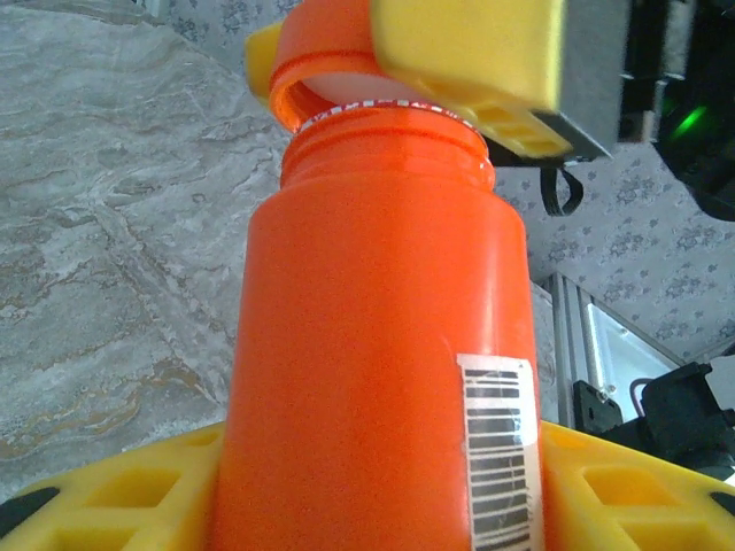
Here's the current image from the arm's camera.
Camera distance of the round orange cap at <327, 46>? Answer in a sentence. -> The round orange cap at <327, 46> lies at roughly 0.07 m from the camera.
Where along the depth axis is the white barcode label at <500, 448>, counting from the camera? Answer in a sentence. -> Seen from the camera, the white barcode label at <500, 448> lies at a depth of 0.06 m.
Say which is more distant from the camera: the point at <683, 293> or the point at <161, 390>. Answer in a sentence. -> In terms of distance to the camera, between the point at <683, 293> and the point at <161, 390> the larger belongs to the point at <683, 293>.
Where along the depth axis is the point at <46, 101>, counting from the camera? Answer in a sentence. -> The picture puts the point at <46, 101> at a depth of 0.39 m.
depth from camera for the point at <179, 511>
Answer in a sentence. -> The point at <179, 511> is at a depth of 0.06 m.
please estimate depth for the point at <616, 487>
Answer in a sentence. -> The estimated depth of the point at <616, 487> from the camera is 0.06 m.
Okay, the point at <80, 437> versus the point at <712, 312>: which one's closer to the camera? Answer in a sentence. -> Of the point at <80, 437> and the point at <712, 312>, nearest the camera position is the point at <80, 437>.
If I drew a straight line from the white barcode label at <500, 448> to the round orange cap at <327, 46>, how long would it be? Answer in a sentence. -> A string stretched from the white barcode label at <500, 448> to the round orange cap at <327, 46> would measure 0.07 m.
